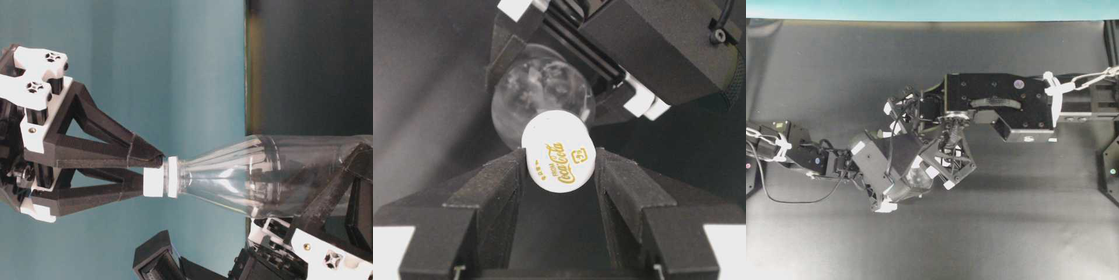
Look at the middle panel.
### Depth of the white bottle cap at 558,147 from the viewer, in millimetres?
173 mm

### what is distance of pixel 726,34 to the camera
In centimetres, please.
15.8 cm

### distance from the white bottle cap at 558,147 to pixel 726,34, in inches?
3.4 in

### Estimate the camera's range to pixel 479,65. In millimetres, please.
333 mm

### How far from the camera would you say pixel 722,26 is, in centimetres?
15.2 cm

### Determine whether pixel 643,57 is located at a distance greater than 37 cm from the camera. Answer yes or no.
no

